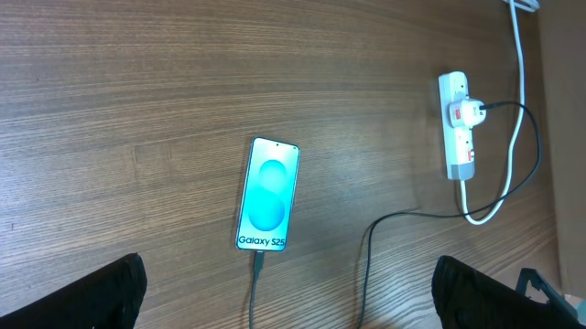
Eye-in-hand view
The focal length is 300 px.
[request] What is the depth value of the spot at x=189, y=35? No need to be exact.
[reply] 35 centimeters
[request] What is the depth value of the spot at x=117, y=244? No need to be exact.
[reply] 32 centimeters
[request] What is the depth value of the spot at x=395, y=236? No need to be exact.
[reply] 50 centimeters
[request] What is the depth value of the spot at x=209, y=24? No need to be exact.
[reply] 36 centimeters
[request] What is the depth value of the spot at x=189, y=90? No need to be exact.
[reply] 35 centimeters
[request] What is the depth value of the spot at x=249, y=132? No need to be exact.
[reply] 39 centimeters
